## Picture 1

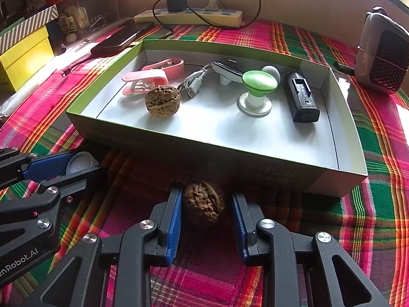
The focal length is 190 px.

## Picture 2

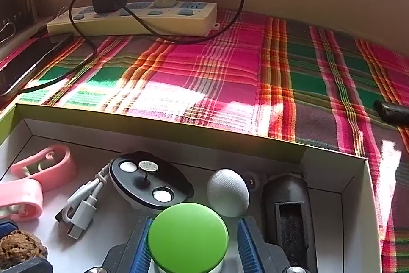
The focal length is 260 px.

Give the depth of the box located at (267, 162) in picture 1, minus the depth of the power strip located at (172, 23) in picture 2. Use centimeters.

-17.9 cm

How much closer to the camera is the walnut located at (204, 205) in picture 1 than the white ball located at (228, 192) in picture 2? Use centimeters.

2.6 cm

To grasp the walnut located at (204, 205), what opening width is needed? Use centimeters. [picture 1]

2.2 cm

